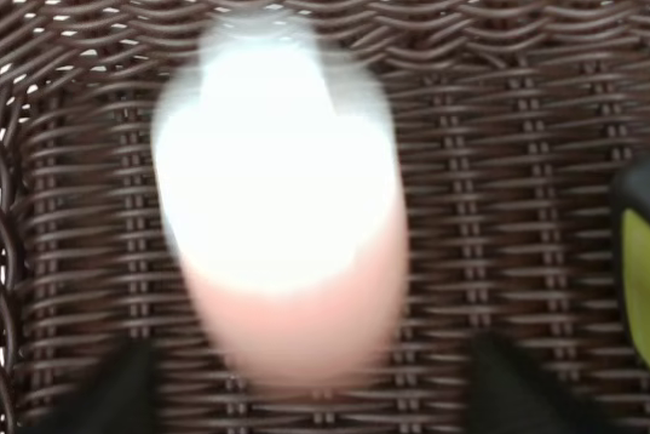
How far from the camera would you say the dark basket located at (507, 7) is, in cm? 19.3 centimetres
sideways + vertical offset from gripper axis to the dark basket located at (507, 7)
In cm, please. 5.3 centimetres to the right; 4.1 centimetres up
